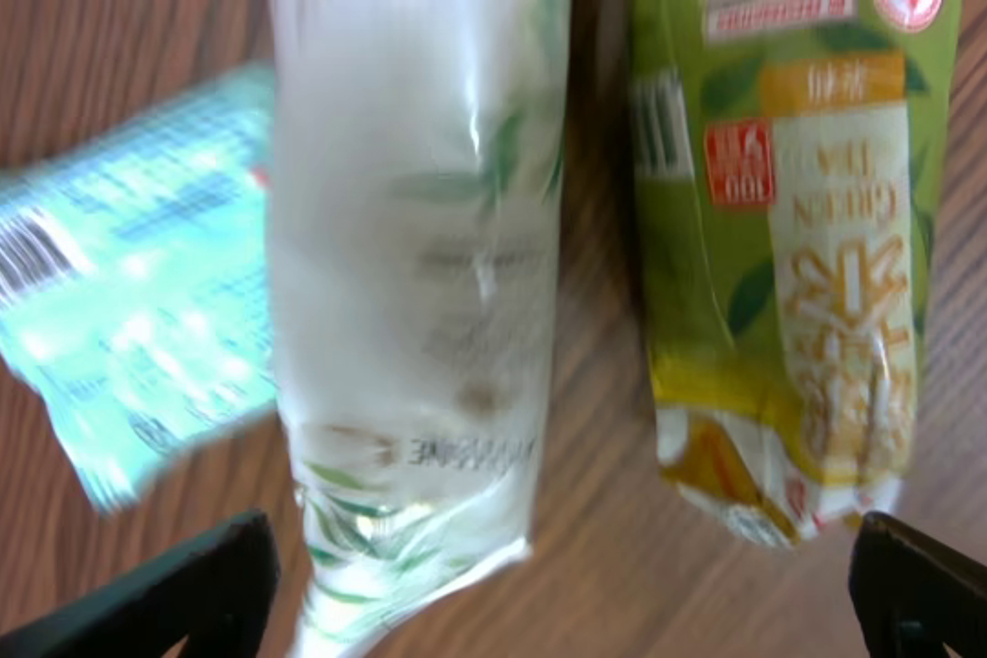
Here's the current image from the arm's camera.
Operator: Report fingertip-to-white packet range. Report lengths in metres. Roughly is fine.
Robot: 0.06 m
